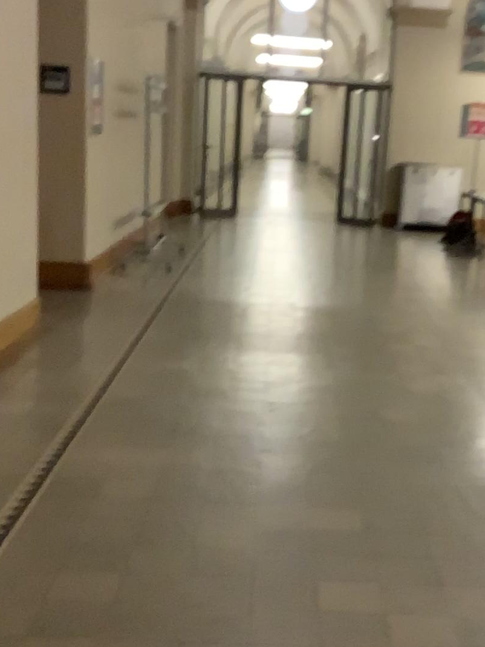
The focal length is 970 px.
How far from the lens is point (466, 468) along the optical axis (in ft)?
13.2

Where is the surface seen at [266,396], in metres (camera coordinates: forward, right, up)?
(4.87, 0.12, -0.37)

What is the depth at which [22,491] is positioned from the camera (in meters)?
3.55

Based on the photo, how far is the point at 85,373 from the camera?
5062 mm

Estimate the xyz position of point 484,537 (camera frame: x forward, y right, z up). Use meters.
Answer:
(3.35, 0.85, -0.75)

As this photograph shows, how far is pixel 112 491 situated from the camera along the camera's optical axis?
142 inches

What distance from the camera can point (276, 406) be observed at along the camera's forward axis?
15.6ft

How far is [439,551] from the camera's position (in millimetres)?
3230

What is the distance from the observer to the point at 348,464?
402 cm

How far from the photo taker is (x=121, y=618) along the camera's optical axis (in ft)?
8.89

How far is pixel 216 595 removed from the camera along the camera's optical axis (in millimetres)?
2861
